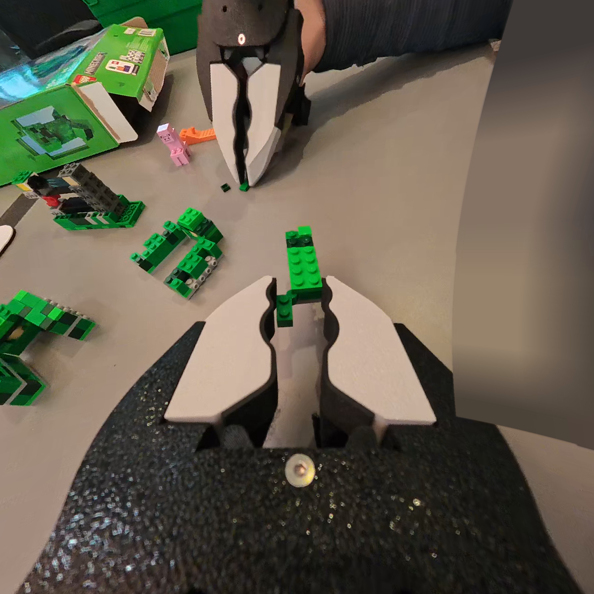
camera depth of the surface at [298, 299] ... 13.3 centimeters
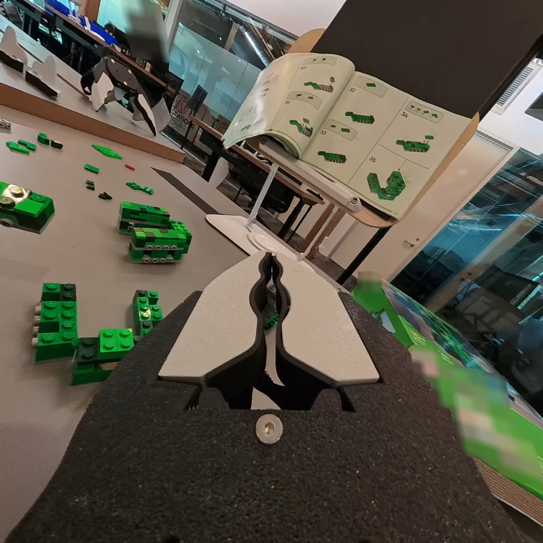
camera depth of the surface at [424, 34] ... 35.6 centimeters
